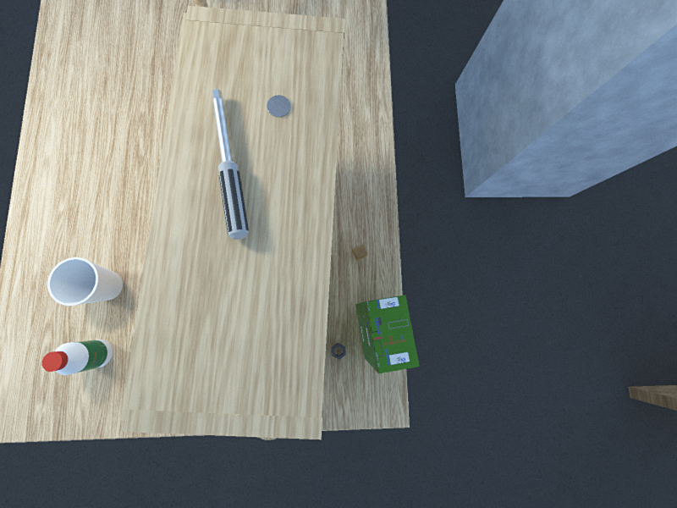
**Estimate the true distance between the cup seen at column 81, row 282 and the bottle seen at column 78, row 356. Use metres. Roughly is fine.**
0.14 meters

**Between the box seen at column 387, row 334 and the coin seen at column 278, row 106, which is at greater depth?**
The box

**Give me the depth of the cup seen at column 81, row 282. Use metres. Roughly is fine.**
0.62 meters

